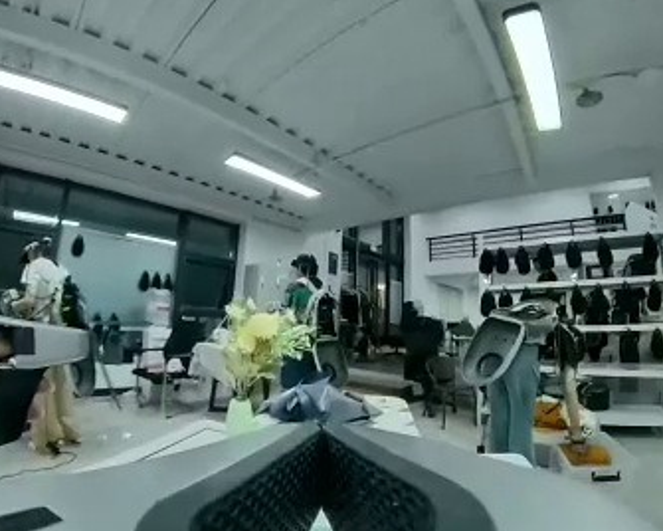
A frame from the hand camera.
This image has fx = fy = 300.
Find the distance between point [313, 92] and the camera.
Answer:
2.23 meters.
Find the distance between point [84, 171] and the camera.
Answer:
2.76 meters.
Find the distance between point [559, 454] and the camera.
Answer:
1.38 meters.
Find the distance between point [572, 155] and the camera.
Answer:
2.70 meters.
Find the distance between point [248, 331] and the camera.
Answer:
0.57 meters.
